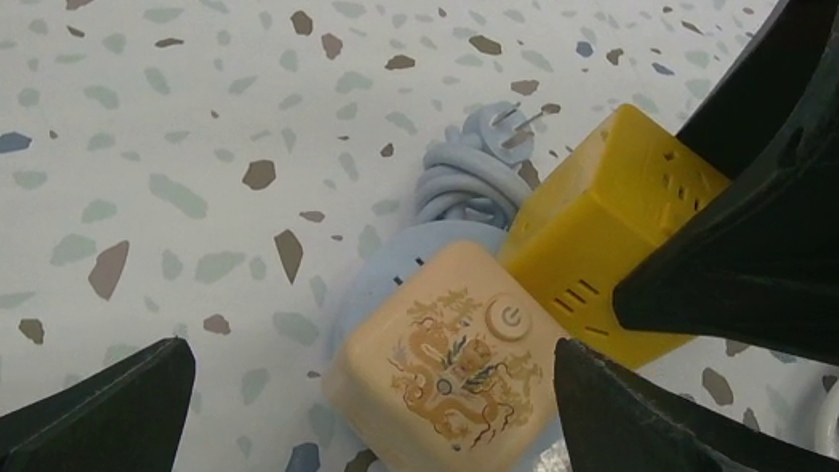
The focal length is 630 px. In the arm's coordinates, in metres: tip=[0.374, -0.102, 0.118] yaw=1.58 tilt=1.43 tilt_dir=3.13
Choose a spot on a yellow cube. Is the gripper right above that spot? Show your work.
Yellow cube: at (631, 184)
Where the gripper would land: (356, 389)
Error right in the image: about 0.075 m
Error up in the image: about 0.055 m
Image right, in the arm's axes = (cos(yaw), sin(yaw)) = (cos(1.58), sin(1.58)) = (-0.009, 1.000)
Image up, in the arm's axes = (-sin(yaw), cos(yaw)) = (-1.000, -0.009)
Move = error right * image right + error up * image up = 0.075 * (-0.009, 1.000) + 0.055 * (-1.000, -0.009) = (-0.056, 0.075) m
Target = tip + move = (0.374, -0.102) + (-0.056, 0.075) = (0.318, -0.027) m
Length of the move = sqrt((-0.056)^2 + 0.075^2) = 0.094 m
Lined up (within 0.02 m)? 0.094 >= 0.02, so no
